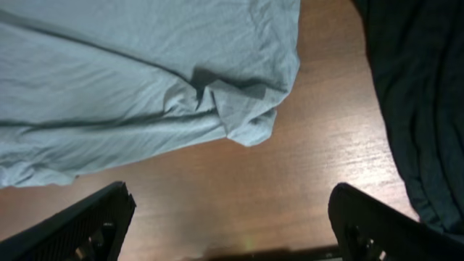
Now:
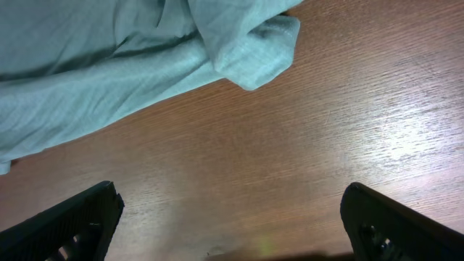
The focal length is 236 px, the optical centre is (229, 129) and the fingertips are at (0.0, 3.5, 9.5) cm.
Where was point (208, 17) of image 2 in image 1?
[227, 113]
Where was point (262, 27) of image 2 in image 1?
[255, 118]
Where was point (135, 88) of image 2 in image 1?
[172, 136]
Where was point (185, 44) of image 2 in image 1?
[208, 116]
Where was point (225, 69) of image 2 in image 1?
[233, 137]
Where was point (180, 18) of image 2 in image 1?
[208, 103]
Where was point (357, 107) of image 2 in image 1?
[309, 158]
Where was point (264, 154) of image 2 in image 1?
[252, 182]
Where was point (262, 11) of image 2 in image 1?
[255, 113]
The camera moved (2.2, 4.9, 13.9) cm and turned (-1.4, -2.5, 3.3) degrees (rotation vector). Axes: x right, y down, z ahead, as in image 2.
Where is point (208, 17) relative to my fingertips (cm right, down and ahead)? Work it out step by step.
Match in image 1: (227, 113)
Lens distortion: small
Without the rotation = (227, 113) rotated by (1.4, 2.5, -3.3) degrees = (236, 107)
Shift in y = 107 − 17 = 90 px
Pixels from centre = 107 − 129 = -22 px
Depth = (focal length × move down − pixels from centre × move ahead) ÷ shift = (236 × 4.9 − (-22) × 13.9) ÷ 90 = (1156.4 − (-305.8)) ÷ 90 = 1462.2 ÷ 90 = 16.2 cm
Right of the camera = (x − centre x) × depth ÷ focal length = (208 − 229) × 16.2 ÷ 236 = -1.4 cm
Down from the camera = (y − centre y) × depth ÷ focal length = (17 − 129) × 16.2 ÷ 236 = -7.7 cm
Offset = (right, down, depth) − fingertips = (-1.4, -7.7, 16.2) − (0.0, 3.5, 9.5) = (-1.4, -11.2, 6.7) cm
Would closing now pinch that exact spot? no
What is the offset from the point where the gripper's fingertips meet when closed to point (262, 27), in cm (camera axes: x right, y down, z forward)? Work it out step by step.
Match in image 1: (255, 118)
Lens distortion: small
Without the rotation = (255, 118) rotated by (1.4, 2.5, -3.3) degrees = (265, 110)
Shift in y = 110 − 27 = 83 px
Pixels from centre = 110 − 129 = -19 px
Depth = (focal length × move down − pixels from centre × move ahead) ÷ shift = (236 × 4.9 − (-19) × 13.9) ÷ 83 = (1156.4 − (-264.1)) ÷ 83 = 1420.5 ÷ 83 = 17.1 cm
Right of the camera = (x − centre x) × depth ÷ focal length = (262 − 229) × 17.1 ÷ 236 = 2.4 cm
Down from the camera = (y − centre y) × depth ÷ focal length = (27 − 129) × 17.1 ÷ 236 = -7.4 cm
Offset = (right, down, depth) − fingertips = (2.4, -7.4, 17.1) − (0.0, 3.5, 9.5) = (2.4, -10.9, 7.6) cm
Would closing now pinch that exact spot? no
